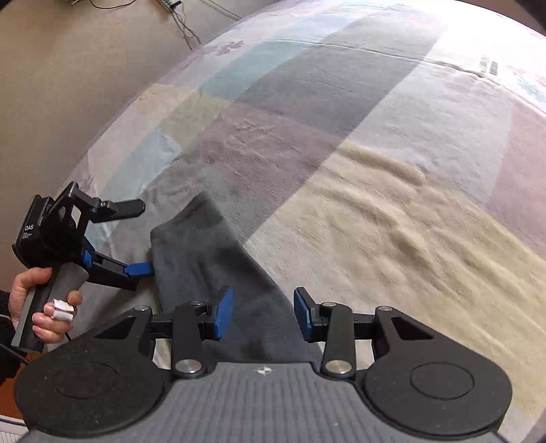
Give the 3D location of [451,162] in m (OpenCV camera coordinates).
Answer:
(0.186, -0.072, 0.198)

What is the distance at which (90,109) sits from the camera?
1051mm

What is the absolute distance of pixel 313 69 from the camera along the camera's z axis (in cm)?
35.8

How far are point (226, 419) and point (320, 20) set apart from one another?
76.3cm

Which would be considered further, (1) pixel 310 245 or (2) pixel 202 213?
(2) pixel 202 213

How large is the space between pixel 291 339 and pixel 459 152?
24.8 centimetres

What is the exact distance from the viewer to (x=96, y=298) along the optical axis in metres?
0.325

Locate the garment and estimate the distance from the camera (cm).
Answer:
[212, 259], 25.3 cm

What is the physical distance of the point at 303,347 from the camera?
0.603 ft

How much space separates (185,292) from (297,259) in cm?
12.1

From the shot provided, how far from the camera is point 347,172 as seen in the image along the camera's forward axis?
0.243 meters

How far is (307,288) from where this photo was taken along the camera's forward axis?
0.209 meters

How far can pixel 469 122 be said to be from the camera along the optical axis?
20.3 centimetres

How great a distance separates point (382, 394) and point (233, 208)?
255mm

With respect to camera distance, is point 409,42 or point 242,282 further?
point 409,42

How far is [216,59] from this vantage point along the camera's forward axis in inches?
22.42

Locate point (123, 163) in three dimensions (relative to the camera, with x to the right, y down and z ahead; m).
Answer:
(-0.317, -0.158, 0.486)

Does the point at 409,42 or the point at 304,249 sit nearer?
the point at 304,249
